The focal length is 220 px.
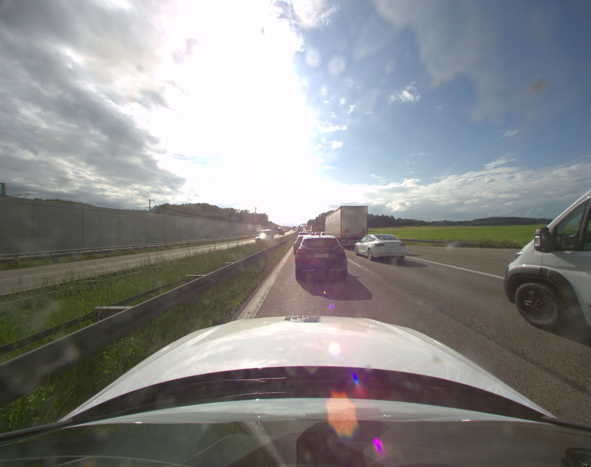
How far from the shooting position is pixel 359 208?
20.8 m

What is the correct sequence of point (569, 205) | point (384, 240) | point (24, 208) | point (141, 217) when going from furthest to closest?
point (141, 217) > point (24, 208) > point (384, 240) > point (569, 205)

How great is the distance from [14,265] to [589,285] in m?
25.1

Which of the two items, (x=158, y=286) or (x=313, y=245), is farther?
(x=313, y=245)

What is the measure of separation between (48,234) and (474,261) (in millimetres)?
34877

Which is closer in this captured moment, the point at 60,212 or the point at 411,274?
the point at 411,274

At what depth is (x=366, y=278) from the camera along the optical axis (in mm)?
7358

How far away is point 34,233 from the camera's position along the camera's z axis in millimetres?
20553

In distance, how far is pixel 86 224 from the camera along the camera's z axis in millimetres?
25395

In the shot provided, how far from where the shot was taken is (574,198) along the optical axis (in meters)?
3.05

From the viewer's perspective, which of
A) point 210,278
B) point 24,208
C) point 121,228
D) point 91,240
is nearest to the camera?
point 210,278

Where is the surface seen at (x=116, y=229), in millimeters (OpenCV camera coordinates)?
(-24462, -382, 29565)

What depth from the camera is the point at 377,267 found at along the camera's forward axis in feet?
31.1

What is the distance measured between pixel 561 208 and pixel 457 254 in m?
12.9

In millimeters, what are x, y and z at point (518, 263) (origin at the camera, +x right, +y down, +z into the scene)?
(3743, 530, 3782)

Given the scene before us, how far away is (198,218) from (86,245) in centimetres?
2785

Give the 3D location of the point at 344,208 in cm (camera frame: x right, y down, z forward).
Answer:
(423, -225, 2085)

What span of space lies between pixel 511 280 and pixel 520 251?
0.54 m

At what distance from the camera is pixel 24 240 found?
19672mm

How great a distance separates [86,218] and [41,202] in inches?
176

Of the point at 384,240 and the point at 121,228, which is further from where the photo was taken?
the point at 121,228

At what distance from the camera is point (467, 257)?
12.8 metres

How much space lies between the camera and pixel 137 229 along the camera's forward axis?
33213 millimetres
